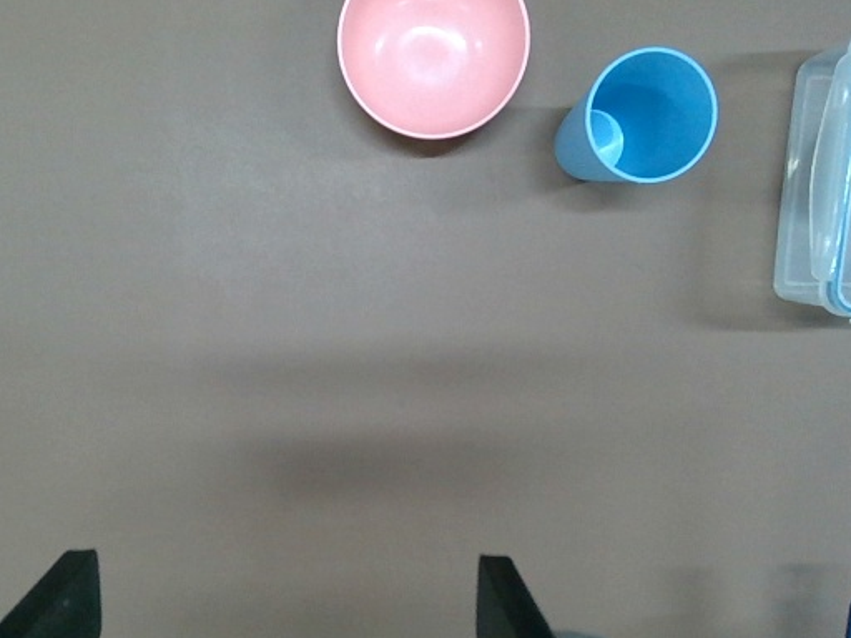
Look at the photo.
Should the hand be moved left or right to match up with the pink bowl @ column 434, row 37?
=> Right.
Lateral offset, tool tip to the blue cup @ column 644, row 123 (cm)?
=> Right by 24.1 centimeters.
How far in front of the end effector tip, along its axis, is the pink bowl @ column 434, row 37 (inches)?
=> ~13.8 inches.
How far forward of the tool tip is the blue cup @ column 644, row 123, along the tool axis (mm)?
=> ~329 millimeters.
